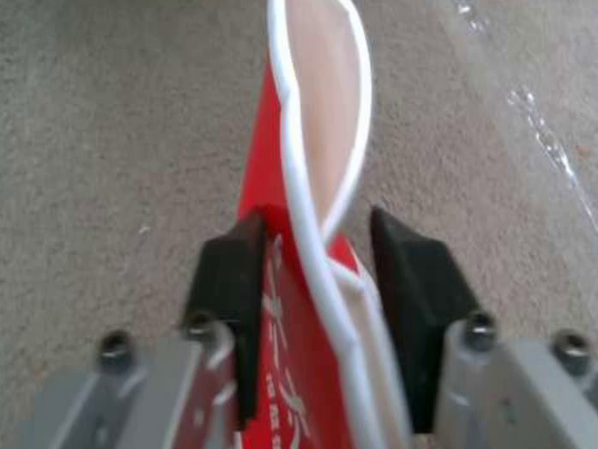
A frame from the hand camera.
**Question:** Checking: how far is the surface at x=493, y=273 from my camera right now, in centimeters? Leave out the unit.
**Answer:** 21.0

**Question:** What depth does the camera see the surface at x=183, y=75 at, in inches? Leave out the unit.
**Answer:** 8.0

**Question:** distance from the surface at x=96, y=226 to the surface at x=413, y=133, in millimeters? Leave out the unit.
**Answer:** 163

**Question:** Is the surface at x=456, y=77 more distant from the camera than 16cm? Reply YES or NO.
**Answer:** YES.

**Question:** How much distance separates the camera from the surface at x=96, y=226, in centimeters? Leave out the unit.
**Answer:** 16.5

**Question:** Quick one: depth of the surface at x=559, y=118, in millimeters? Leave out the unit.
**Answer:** 263

